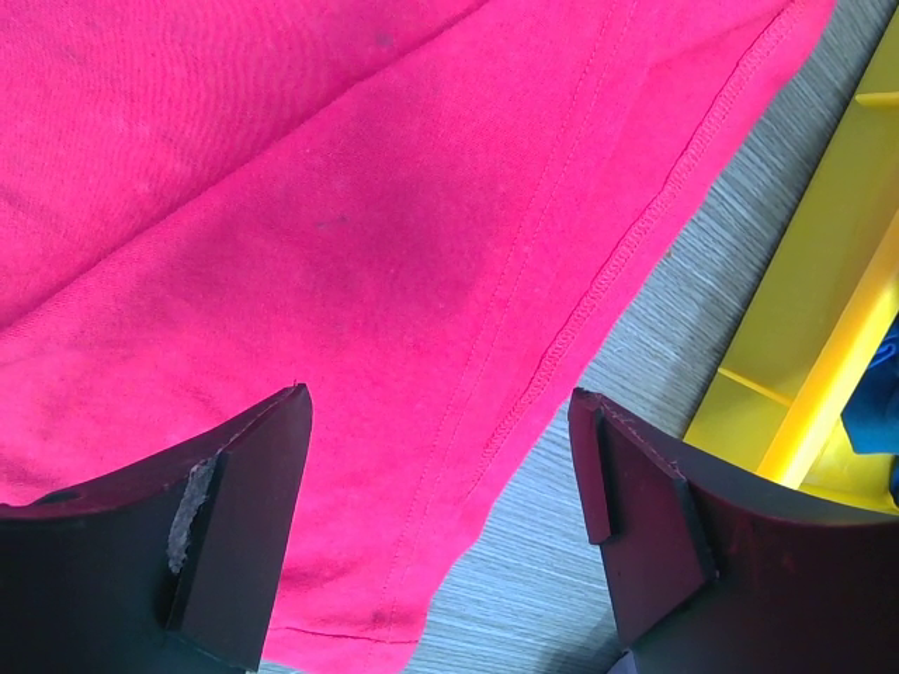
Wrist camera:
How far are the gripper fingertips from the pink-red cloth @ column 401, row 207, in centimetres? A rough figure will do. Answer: 7 centimetres
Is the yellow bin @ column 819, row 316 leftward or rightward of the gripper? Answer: right
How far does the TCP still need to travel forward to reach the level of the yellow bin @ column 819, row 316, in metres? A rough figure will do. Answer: 0.06 metres
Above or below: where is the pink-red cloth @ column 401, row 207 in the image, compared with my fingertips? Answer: above
